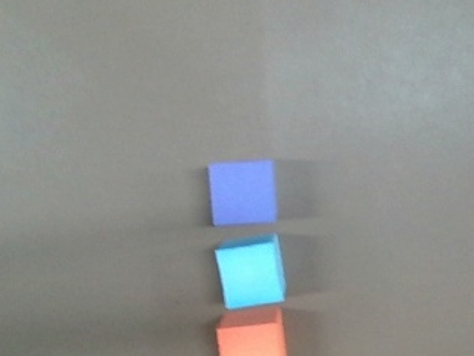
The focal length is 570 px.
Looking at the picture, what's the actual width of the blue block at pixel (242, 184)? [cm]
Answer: 6.3
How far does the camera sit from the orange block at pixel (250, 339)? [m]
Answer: 0.583
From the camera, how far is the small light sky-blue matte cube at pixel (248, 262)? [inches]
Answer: 22.8
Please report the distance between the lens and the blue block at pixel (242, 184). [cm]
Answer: 55.1
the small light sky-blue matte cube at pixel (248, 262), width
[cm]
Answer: 6.2
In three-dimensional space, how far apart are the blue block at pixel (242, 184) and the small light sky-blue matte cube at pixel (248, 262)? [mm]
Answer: 81
